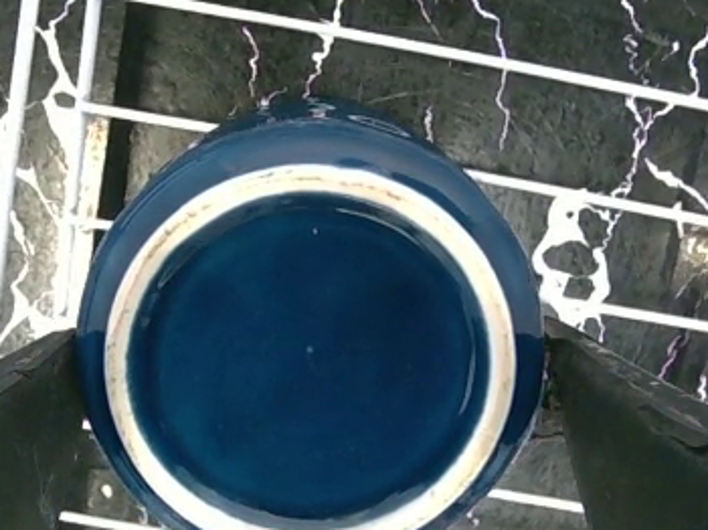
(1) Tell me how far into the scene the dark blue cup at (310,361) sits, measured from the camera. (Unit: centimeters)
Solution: I'd estimate 13.3 cm.
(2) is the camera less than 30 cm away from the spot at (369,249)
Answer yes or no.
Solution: yes
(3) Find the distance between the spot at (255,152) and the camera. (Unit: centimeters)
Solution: Somewhere near 12.7 cm.
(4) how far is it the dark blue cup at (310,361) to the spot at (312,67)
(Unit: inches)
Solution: I'd say 4.8 in.
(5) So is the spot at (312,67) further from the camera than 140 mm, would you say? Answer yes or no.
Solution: yes
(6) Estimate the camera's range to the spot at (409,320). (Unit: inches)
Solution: Looks like 5.2 in.
